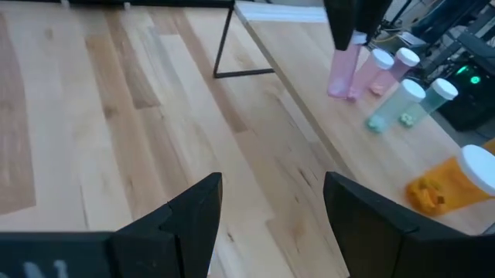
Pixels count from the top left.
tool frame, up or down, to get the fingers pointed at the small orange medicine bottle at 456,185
down
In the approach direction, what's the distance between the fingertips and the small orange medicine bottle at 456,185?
around 0.084 meters
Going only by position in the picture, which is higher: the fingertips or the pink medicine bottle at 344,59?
the pink medicine bottle at 344,59
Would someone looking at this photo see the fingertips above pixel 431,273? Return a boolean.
true
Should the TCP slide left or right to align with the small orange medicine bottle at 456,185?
right
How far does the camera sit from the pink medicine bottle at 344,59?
around 0.236 meters
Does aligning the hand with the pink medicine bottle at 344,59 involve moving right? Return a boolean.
true
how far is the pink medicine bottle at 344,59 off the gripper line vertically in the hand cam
up 0.044 meters
